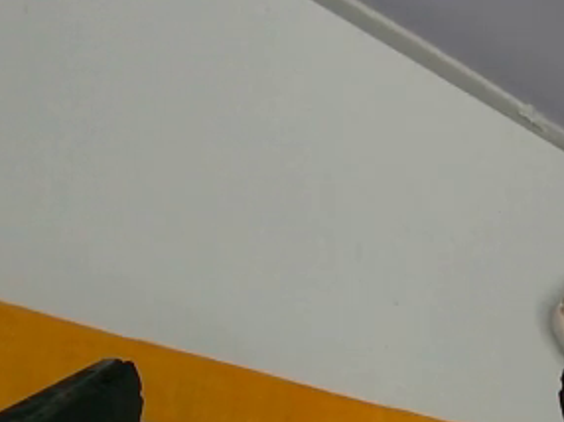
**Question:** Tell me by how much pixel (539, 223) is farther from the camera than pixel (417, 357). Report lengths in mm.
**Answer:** 123 mm

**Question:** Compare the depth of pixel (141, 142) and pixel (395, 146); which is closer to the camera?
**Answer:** pixel (141, 142)

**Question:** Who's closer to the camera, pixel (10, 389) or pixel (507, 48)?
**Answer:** pixel (10, 389)

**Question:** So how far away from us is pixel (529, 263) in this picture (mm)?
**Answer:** 586 mm

